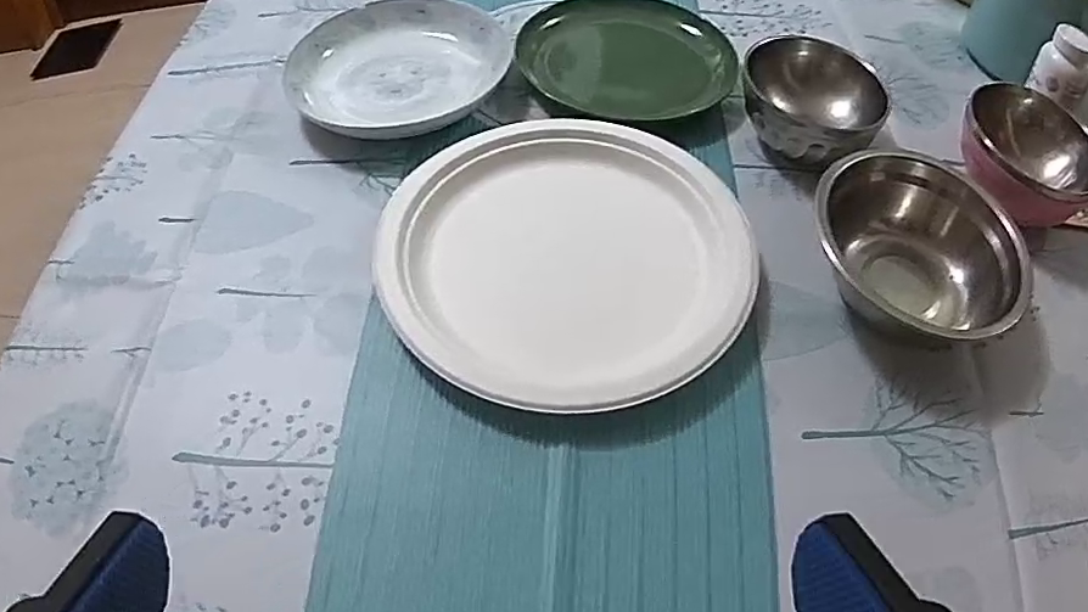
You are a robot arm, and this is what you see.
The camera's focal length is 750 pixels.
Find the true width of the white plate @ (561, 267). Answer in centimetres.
22.6 centimetres
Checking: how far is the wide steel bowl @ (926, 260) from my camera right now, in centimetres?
43.2 centimetres
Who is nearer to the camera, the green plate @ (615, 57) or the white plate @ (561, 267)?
the white plate
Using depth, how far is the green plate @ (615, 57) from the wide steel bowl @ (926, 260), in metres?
0.289 metres
